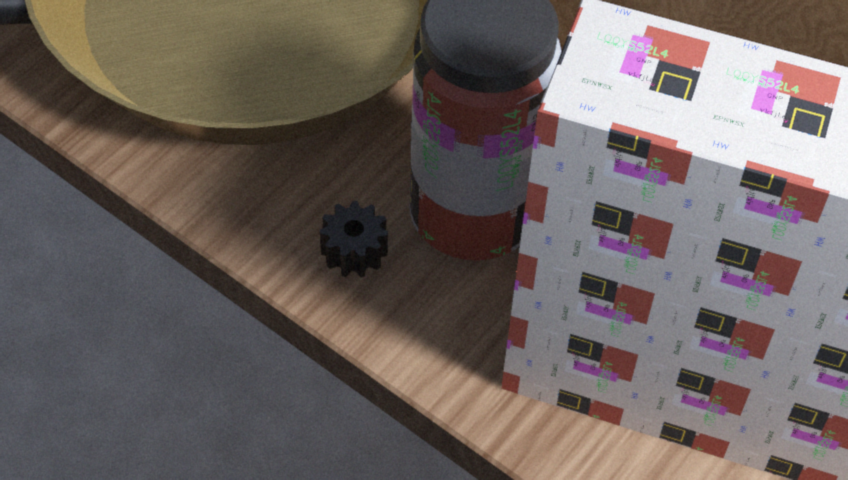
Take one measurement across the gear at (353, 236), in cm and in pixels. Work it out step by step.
Physical size ≈ 3.5 cm
Edges: (353, 200), (353, 270)
Size in pixels = 270 - 200 = 70 px
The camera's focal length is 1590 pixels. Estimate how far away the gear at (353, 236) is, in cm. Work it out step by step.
Depth = focal length × physical size / size in pixels = 1590 × 3.5 / 70 = 79.5 cm
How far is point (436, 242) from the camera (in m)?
0.790
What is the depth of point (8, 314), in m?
1.845
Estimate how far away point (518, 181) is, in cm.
74.5
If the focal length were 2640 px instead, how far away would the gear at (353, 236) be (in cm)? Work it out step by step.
Depth = focal length × physical size / size in pixels = 2640 × 3.5 / 70 = 132.0 cm
